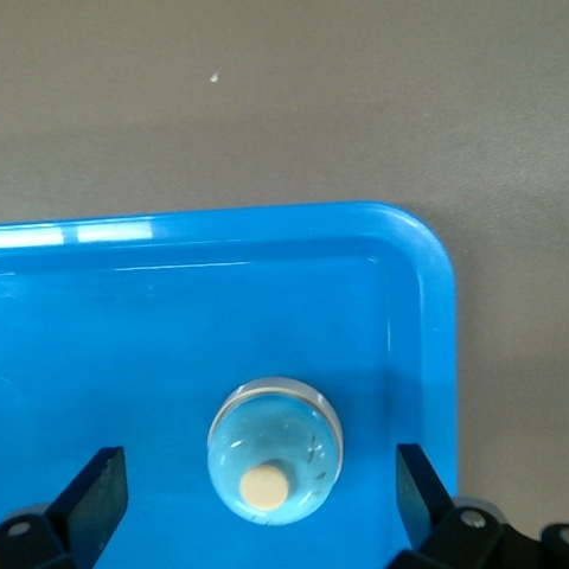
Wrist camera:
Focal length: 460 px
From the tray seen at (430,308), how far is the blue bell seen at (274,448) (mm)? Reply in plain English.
The Euclidean distance from the tray to the blue bell measures 86 mm.
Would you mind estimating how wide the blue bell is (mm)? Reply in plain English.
The blue bell has a width of 60 mm.
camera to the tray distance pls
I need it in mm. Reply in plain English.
The camera is separated from the tray by 182 mm.
